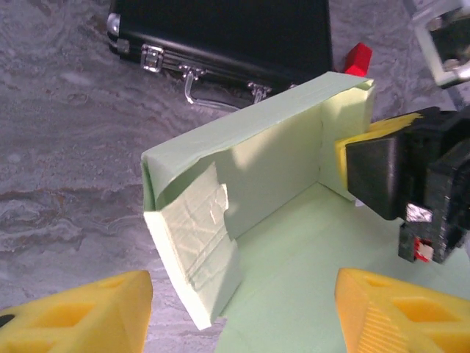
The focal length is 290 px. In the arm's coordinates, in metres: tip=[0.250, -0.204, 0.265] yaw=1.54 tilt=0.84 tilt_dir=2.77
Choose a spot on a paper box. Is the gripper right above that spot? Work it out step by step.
Paper box: at (255, 223)
Going straight down, the gripper lands at: (201, 281)
Gap right in the image ≈ 0.054 m
Gap up in the image ≈ 0.041 m
Image right, in the arm's axes = (cos(yaw), sin(yaw)) = (cos(1.54), sin(1.54)) = (0.031, 1.000)
Image up, in the arm's axes = (-sin(yaw), cos(yaw)) = (-1.000, 0.031)
Move = gap right · image right + gap up · image up = 0.054 · (0.031, 1.000) + 0.041 · (-1.000, 0.031) = (-0.039, 0.055) m
New position = tip + move = (0.250, -0.204) + (-0.039, 0.055) = (0.211, -0.149) m
Distance to move = √((-0.039)² + 0.055²) = 0.067 m
Lined up (within 0.02 m)? 0.067 ≥ 0.02, so no
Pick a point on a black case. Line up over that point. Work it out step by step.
Black case: at (266, 47)
Going straight down, the gripper lands at: (201, 281)
Gap right in the image ≈ 0.101 m
Gap up in the image ≈ 0.284 m
Image right, in the arm's axes = (cos(yaw), sin(yaw)) = (cos(1.54), sin(1.54)) = (0.031, 1.000)
Image up, in the arm's axes = (-sin(yaw), cos(yaw)) = (-1.000, 0.031)
Move = gap right · image right + gap up · image up = 0.101 · (0.031, 1.000) + 0.284 · (-1.000, 0.031) = (-0.281, 0.110) m
New position = tip + move = (0.250, -0.204) + (-0.281, 0.110) = (-0.031, -0.094) m
Distance to move = √((-0.281)² + 0.110²) = 0.302 m
Already lined up (within 0.02 m)? 0.302 ≥ 0.02, so no
